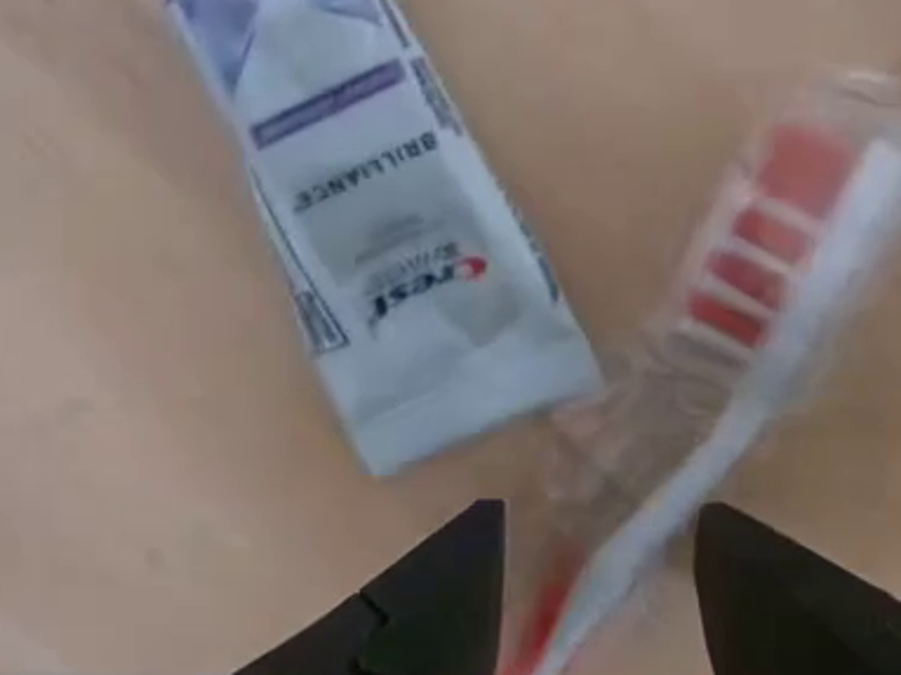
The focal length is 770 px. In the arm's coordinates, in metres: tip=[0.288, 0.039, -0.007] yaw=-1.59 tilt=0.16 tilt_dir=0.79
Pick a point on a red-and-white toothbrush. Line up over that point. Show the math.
Red-and-white toothbrush: pixel (784, 231)
Where the gripper would land: (616, 514)
Gap right in the picture: about 0.020 m
Gap up in the picture: about 0.041 m
Picture right, in the arm's axes = (cos(yaw), sin(yaw)) = (cos(-1.59), sin(-1.59)) = (-0.019, -1.000)
Picture up, in the arm's axes = (-sin(yaw), cos(yaw)) = (1.000, -0.019)
Move = gap right * picture right + gap up * picture up = 0.020 * (-0.019, -1.000) + 0.041 * (1.000, -0.019) = (0.041, -0.021) m
Target = tip + move = (0.288, 0.039) + (0.041, -0.021) = (0.329, 0.018) m
Length of the move = sqrt(0.041^2 + (-0.021)^2) = 0.046 m
Lined up before the move (within 0.02 m)? 0.046 >= 0.02, so no
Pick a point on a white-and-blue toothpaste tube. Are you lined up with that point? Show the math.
White-and-blue toothpaste tube: pixel (372, 231)
Where the gripper would land: (616, 514)
Gap right in the picture: about -0.031 m
Gap up in the picture: about 0.041 m
Picture right, in the arm's axes = (cos(yaw), sin(yaw)) = (cos(-1.59), sin(-1.59)) = (-0.019, -1.000)
Picture up, in the arm's axes = (-sin(yaw), cos(yaw)) = (1.000, -0.019)
Move = gap right * picture right + gap up * picture up = -0.031 * (-0.019, -1.000) + 0.041 * (1.000, -0.019) = (0.042, 0.030) m
Target = tip + move = (0.288, 0.039) + (0.042, 0.030) = (0.330, 0.069) m
Length of the move = sqrt(0.042^2 + 0.030^2) = 0.052 m
Lined up (within 0.02 m)? 0.052 >= 0.02, so no
